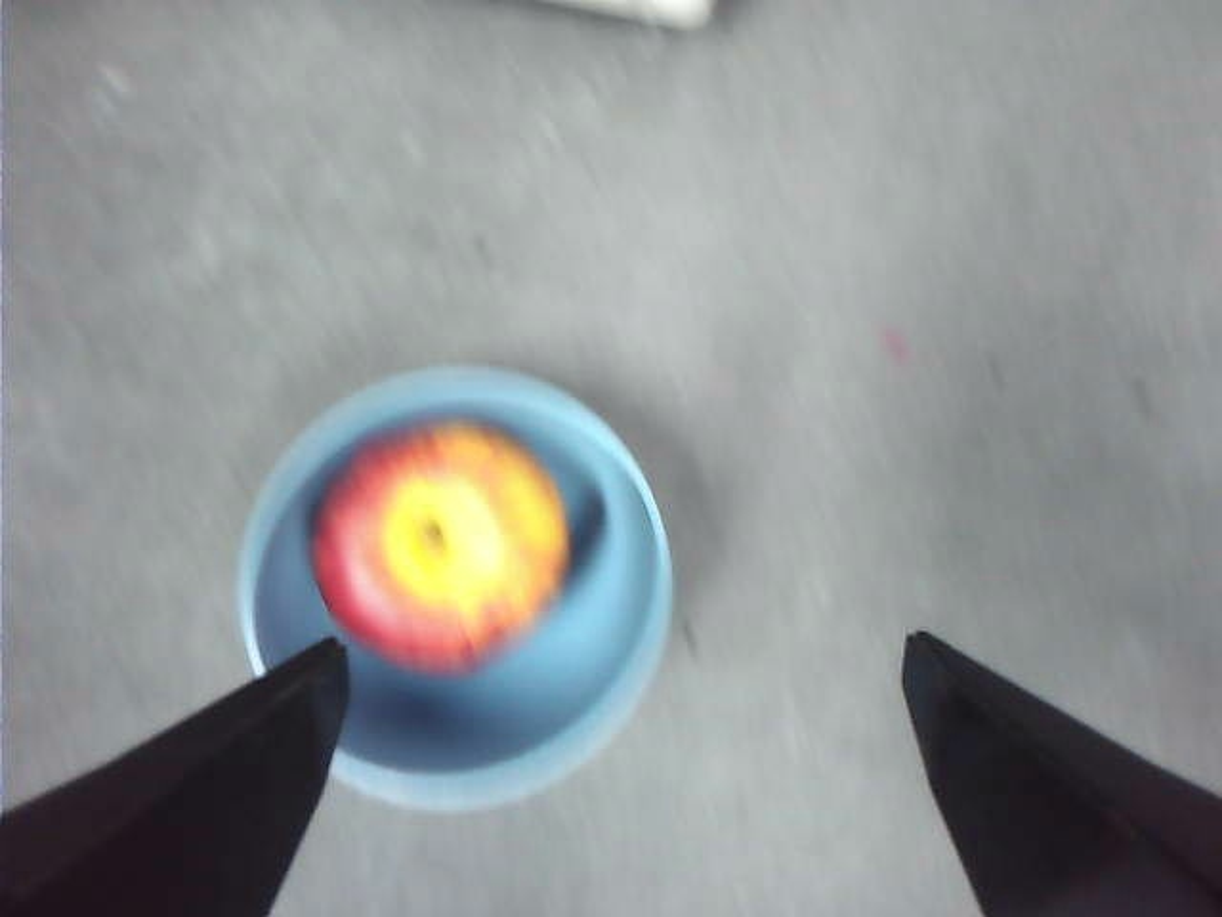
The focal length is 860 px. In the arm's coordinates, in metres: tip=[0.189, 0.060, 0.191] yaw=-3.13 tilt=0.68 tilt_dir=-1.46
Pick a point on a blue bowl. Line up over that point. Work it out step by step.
Blue bowl: at (575, 717)
Where the gripper would land: (661, 698)
Offset right in the image: about -0.023 m
Offset up in the image: about -0.007 m
Image right, in the arm's axes = (cos(yaw), sin(yaw)) = (cos(-3.13), sin(-3.13)) = (-1.000, -0.012)
Image up, in the arm's axes = (-sin(yaw), cos(yaw)) = (0.012, -1.000)
Move = offset right * image right + offset up * image up = -0.023 * (-1.000, -0.012) + (-0.007) * (0.012, -1.000) = (0.023, 0.007) m
Goal = tip + move = (0.189, 0.060) + (0.023, 0.007) = (0.212, 0.067) m
Distance to move = sqrt(0.023^2 + 0.007^2) = 0.024 m
Lined up before moving (within 0.02 m)? 0.024 >= 0.02, so no
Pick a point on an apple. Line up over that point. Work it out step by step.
Apple: at (442, 545)
Where the gripper would land: (661, 698)
Offset right in the image: about -0.059 m
Offset up in the image: about 0.038 m
Image right, in the arm's axes = (cos(yaw), sin(yaw)) = (cos(-3.13), sin(-3.13)) = (-1.000, -0.012)
Image up, in the arm's axes = (-sin(yaw), cos(yaw)) = (0.012, -1.000)
Move = offset right * image right + offset up * image up = -0.059 * (-1.000, -0.012) + 0.038 * (0.012, -1.000) = (0.059, -0.037) m
Goal = tip + move = (0.189, 0.060) + (0.059, -0.037) = (0.248, 0.023) m
Distance to move = sqrt(0.059^2 + (-0.037)^2) = 0.070 m
Lined up before moving (within 0.02 m)? 0.070 >= 0.02, so no
